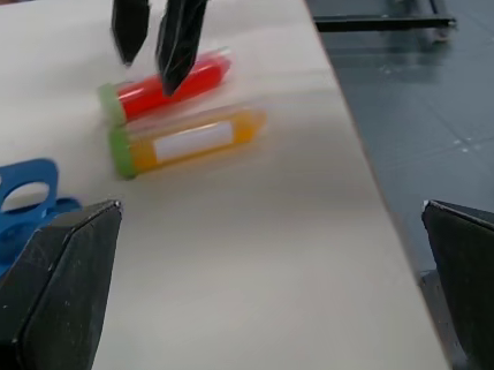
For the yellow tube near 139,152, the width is 1.1 in.
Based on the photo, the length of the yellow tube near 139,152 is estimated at 4.1 in.
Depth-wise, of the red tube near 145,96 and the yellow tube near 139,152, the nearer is the yellow tube.
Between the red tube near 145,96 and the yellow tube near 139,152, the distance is 2.8 in.
